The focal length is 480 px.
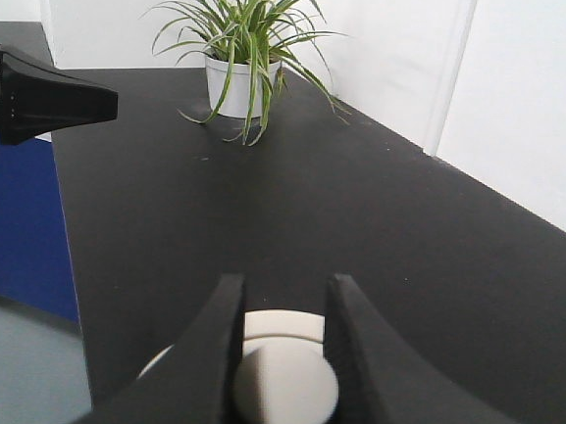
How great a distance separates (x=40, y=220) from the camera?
4.208 ft

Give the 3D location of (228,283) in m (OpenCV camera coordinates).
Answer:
(-0.013, 0.017, 0.115)

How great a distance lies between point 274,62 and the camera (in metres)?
1.110

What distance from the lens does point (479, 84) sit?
911mm

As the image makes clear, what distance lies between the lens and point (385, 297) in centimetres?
61.2

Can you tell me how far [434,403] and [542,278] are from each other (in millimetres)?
697

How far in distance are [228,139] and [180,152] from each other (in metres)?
0.118

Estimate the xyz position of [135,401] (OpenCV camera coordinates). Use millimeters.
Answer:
(-22, 29, 75)

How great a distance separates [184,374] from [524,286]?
2.218ft

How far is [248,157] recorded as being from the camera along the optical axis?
0.936 metres

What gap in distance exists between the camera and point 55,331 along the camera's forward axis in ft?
4.965

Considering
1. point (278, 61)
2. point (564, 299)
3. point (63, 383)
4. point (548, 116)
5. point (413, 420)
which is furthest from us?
point (63, 383)

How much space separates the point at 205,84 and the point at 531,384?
106.6 centimetres

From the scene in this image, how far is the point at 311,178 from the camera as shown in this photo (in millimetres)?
881

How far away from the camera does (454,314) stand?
0.595 m

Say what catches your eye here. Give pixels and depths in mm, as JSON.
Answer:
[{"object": "potted spider plant", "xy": [242, 61], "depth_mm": 1050}, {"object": "blue panel", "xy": [21, 226], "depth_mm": 1324}, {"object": "cream-white lid", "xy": [276, 326], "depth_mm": 152}]

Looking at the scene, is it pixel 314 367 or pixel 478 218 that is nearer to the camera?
pixel 314 367

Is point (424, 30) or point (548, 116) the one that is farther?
point (424, 30)
